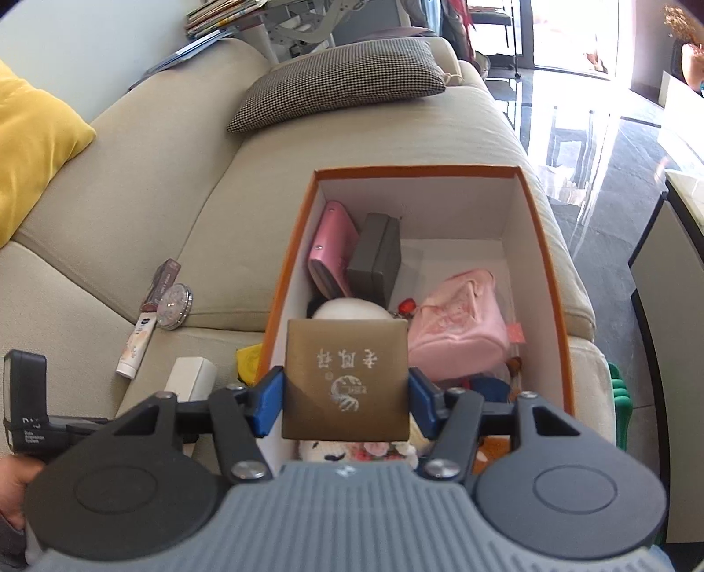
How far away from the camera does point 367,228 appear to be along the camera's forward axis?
0.321 metres

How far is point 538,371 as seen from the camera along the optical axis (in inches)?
9.01

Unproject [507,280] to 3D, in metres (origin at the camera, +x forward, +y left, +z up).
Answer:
(0.336, -0.179, 0.018)

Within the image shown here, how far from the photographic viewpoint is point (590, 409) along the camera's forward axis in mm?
261

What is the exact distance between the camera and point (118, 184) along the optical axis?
18.07 inches

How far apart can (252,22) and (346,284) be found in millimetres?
1169

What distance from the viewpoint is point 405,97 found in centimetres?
65.4

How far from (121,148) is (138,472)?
651 millimetres

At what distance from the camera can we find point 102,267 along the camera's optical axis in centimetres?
42.3

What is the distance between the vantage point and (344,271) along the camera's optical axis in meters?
0.329

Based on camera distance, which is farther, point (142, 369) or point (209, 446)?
point (142, 369)

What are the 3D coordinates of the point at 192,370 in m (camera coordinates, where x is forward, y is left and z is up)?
(0.325, 0.167, -0.079)

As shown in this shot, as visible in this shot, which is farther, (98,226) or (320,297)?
(98,226)

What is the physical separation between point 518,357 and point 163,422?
11.50 inches

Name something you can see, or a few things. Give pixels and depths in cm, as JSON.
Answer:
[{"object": "brown square box", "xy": [346, 379], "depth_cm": 12.6}, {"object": "pink pouch", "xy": [462, 326], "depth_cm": 24.5}, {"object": "houndstooth cushion", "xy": [339, 86], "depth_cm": 61.7}, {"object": "grey box", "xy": [376, 260], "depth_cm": 30.0}, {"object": "open orange box", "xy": [542, 247], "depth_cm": 23.4}, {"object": "pink case", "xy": [332, 255], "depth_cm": 31.7}]

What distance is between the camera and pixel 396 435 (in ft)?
0.387

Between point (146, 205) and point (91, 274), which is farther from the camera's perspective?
point (146, 205)

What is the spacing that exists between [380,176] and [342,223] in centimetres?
6.6
